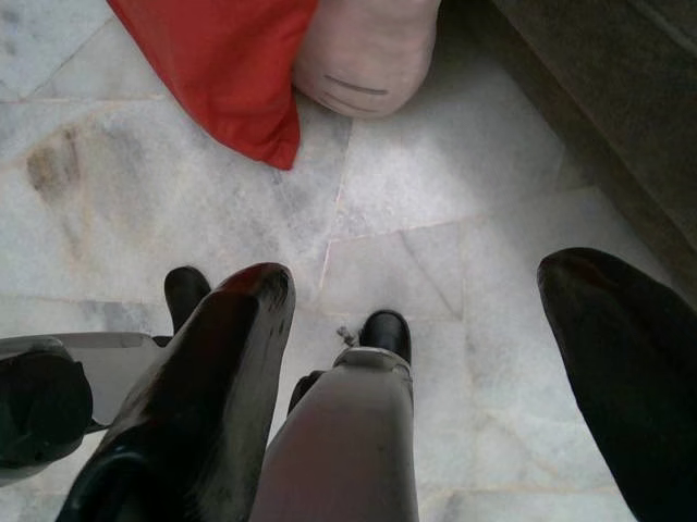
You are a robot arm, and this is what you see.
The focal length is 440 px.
From where the picture was taken, the surface at (652, 151) is about 13 inches away.
From where the picture was taken, the surface at (332, 182) is about 25 inches away.
From where the picture was taken, the surface at (450, 116) is about 24 inches away.
From where the picture was taken, the surface at (114, 226) is about 27 inches away.
From where the picture was taken, the surface at (518, 291) is about 24 inches away.
From where the picture was taken, the surface at (266, 208) is about 26 inches away.
The surface at (518, 291) and the surface at (450, 116) sit about 10 inches from each other.
From the viewpoint of this photo, the surface at (212, 168) is 26 inches away.
